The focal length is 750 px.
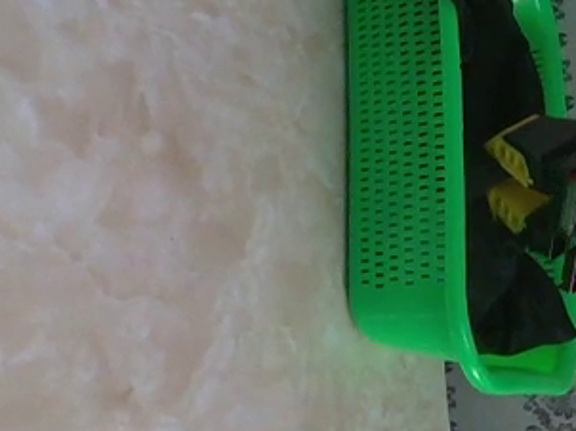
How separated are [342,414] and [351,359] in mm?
40

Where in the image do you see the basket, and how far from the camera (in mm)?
(403, 96), 522 mm

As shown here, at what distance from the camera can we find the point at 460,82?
489 mm

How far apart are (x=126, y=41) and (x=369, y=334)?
0.896 ft

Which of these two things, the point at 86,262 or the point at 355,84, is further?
the point at 355,84

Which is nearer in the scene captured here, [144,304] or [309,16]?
[144,304]

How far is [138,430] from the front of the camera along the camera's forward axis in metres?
0.359

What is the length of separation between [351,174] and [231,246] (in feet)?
0.481

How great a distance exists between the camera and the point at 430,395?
63.8 centimetres

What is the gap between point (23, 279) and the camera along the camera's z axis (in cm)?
31.3

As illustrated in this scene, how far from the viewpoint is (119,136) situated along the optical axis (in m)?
0.371

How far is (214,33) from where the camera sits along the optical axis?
44.8cm

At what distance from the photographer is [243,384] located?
1.414 feet

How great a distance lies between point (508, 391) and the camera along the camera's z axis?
1.679 feet

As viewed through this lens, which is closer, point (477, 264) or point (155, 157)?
point (155, 157)

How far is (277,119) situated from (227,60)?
5.8 cm

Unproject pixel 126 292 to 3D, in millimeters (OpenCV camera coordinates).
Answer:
(-79, 38, 363)

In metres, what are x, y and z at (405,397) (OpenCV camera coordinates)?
(0.090, 0.142, 0.600)
